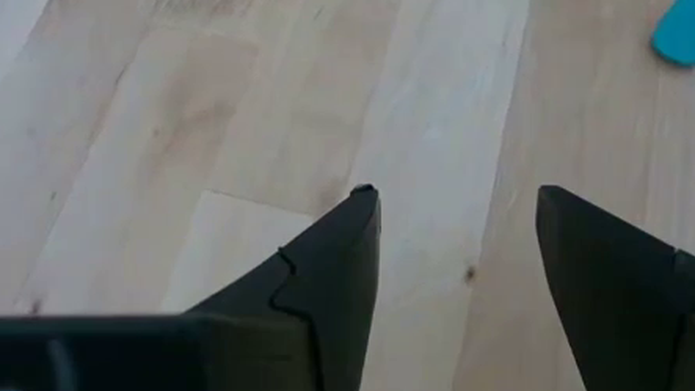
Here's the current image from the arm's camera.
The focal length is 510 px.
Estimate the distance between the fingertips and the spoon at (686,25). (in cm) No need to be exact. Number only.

12

